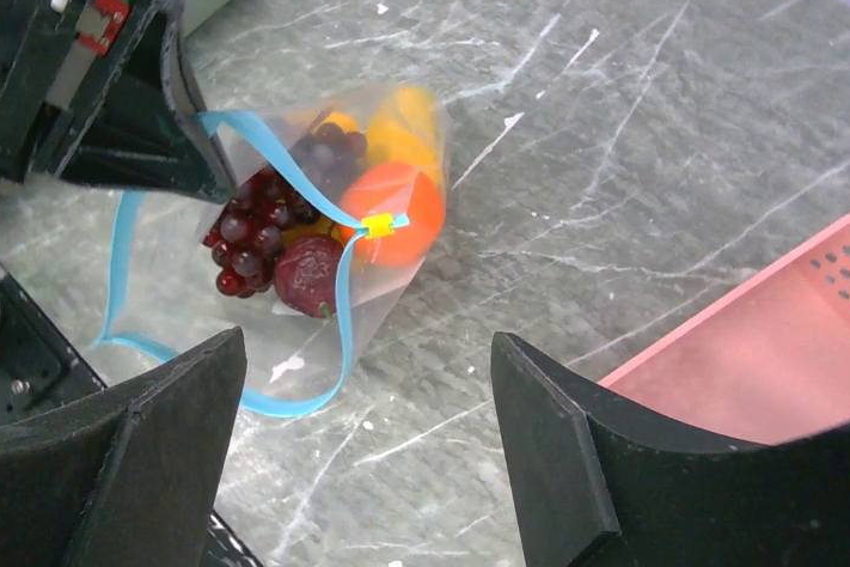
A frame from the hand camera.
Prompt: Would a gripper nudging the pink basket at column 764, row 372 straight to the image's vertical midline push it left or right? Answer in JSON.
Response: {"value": "left"}

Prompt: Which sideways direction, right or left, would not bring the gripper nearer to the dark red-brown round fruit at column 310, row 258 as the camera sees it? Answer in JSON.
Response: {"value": "right"}

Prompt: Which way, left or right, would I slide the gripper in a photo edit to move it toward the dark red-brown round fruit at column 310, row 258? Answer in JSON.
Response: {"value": "left"}

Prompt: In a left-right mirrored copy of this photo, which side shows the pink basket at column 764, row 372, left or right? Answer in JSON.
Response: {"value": "left"}

